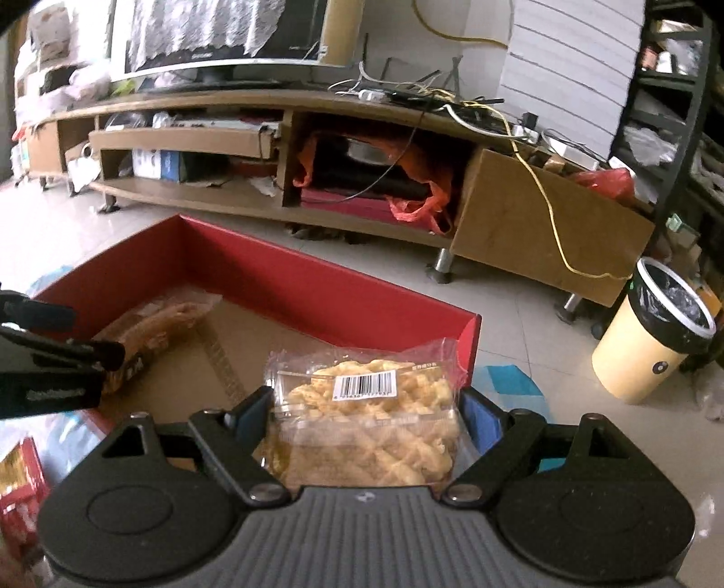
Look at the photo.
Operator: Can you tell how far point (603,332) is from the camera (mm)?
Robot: I'd say 734 millimetres.
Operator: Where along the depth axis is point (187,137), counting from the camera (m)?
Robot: About 0.619 metres from the camera.
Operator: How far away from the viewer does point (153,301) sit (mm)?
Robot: Approximately 258 millimetres.
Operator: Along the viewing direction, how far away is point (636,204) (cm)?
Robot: Somewhere near 52.4 centimetres.
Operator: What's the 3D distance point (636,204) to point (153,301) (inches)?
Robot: About 33.5 inches.
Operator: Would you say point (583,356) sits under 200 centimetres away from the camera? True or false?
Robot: true
